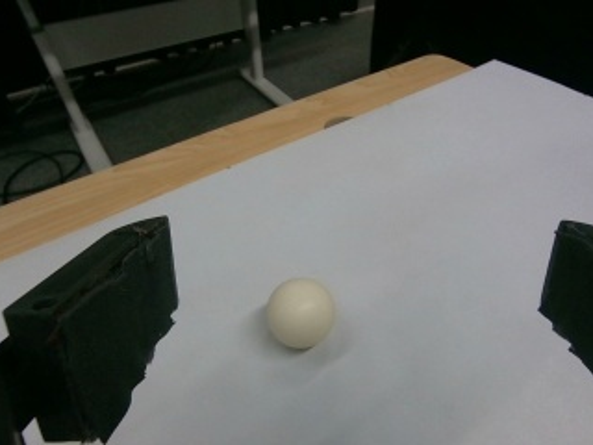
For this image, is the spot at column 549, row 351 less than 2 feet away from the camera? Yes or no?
yes

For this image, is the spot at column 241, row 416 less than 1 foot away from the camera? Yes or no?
yes

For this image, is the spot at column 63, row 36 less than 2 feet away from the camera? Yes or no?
no

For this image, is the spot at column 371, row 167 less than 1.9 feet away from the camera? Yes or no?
yes

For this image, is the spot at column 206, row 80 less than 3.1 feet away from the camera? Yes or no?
no

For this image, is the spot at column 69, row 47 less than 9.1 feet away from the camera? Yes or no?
yes

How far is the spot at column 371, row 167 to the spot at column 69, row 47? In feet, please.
4.8 feet

